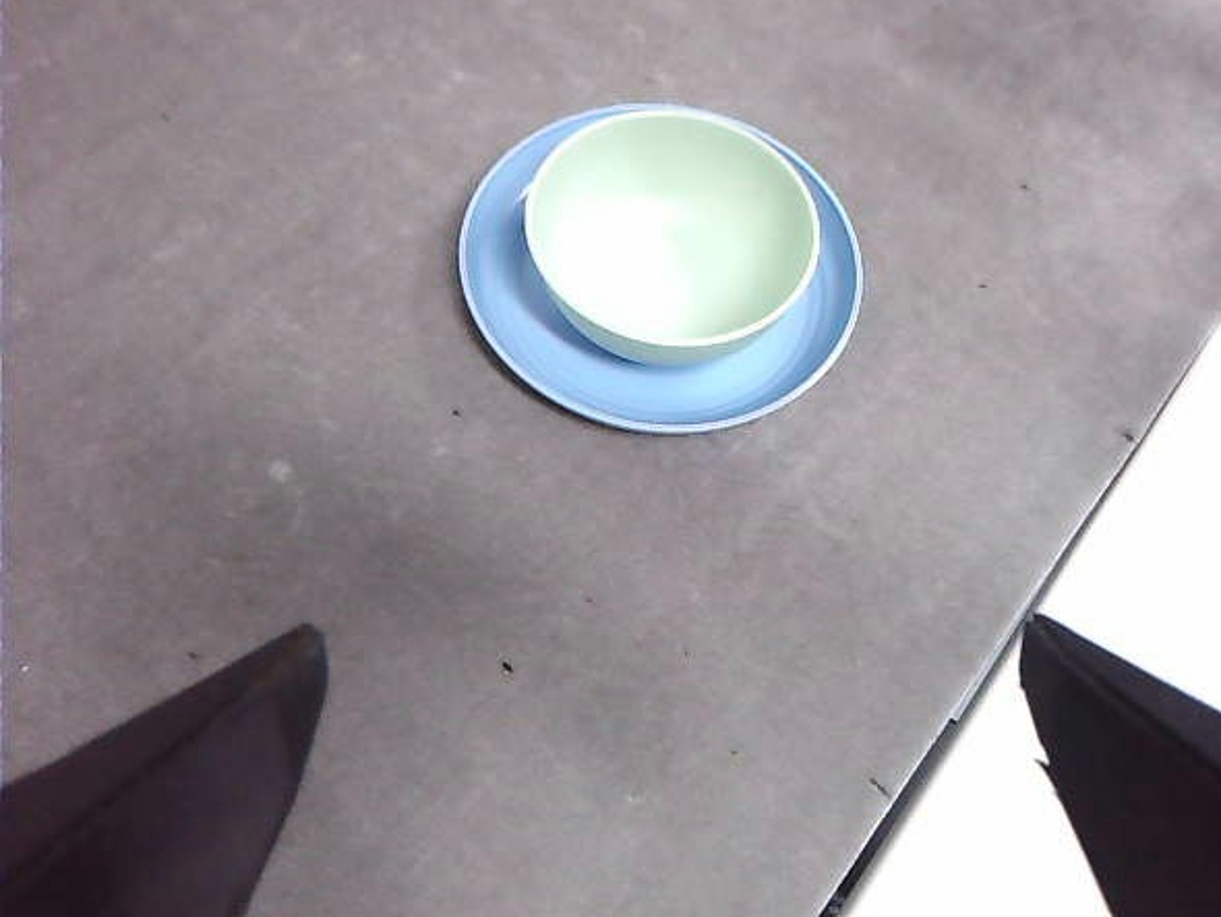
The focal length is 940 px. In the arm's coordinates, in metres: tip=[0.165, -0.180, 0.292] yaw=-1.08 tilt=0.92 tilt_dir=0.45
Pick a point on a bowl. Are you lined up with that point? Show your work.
Bowl: pixel (675, 232)
Where the gripper would land, going straight down: (643, 887)
Error right in the image ≈ 0.012 m
Error up in the image ≈ 0.307 m
Image right, in the arm's axes = (cos(yaw), sin(yaw)) = (cos(-1.08), sin(-1.08)) = (0.471, -0.882)
Image up, in the arm's axes = (-sin(yaw), cos(yaw)) = (0.882, 0.471)
Move = error right · image right + error up · image up = 0.012 · (0.471, -0.882) + 0.307 · (0.882, 0.471) = (0.276, 0.134) m
Target = tip + move = (0.165, -0.180) + (0.276, 0.134) = (0.441, -0.046) m
Length of the move = √(0.276² + 0.134²) = 0.307 m
Lined up (within 0.02 m)? 0.307 ≥ 0.02, so no
